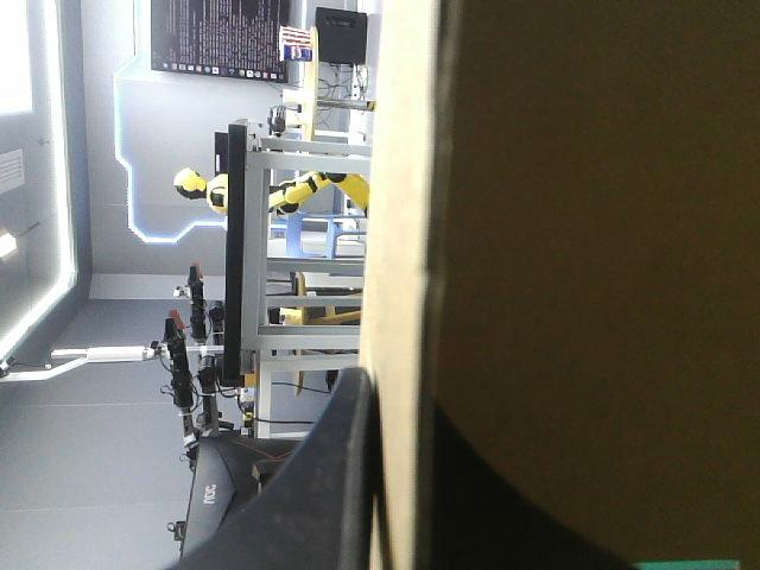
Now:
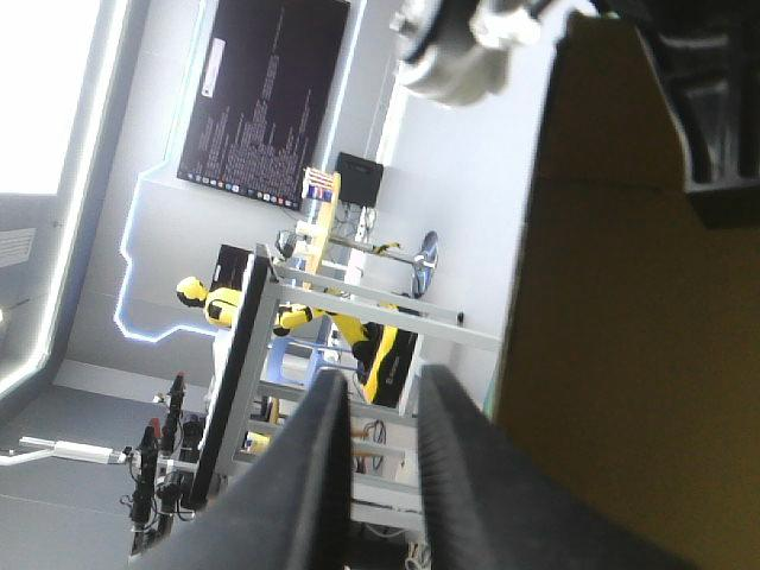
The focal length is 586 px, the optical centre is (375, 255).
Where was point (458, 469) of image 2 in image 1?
on the gripper
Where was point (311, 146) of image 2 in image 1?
[286, 7]
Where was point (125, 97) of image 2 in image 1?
out of view
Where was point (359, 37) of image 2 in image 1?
out of view
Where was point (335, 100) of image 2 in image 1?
out of view
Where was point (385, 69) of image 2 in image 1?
out of view
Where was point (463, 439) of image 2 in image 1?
on the gripper
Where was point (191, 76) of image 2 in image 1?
out of view
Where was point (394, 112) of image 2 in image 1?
out of view
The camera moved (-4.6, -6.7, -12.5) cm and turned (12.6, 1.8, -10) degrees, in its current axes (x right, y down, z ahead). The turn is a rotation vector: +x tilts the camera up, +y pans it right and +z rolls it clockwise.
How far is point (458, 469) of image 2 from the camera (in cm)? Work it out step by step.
In image 1: it moves with the camera, so can't triangulate
Depth by eye ≈ 7.9 cm
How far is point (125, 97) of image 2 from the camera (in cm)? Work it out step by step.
In image 1: out of view, so can't triangulate
Depth by eye ≈ 517.7 cm
